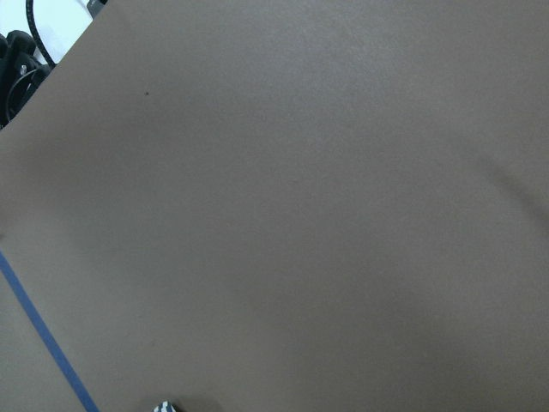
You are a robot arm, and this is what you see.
depth reading for the point at x=439, y=154 (cm): 22
depth reading for the point at x=359, y=149 (cm): 24
depth reading for the point at x=468, y=134 (cm): 22
depth reading for the point at x=285, y=88 (cm): 25
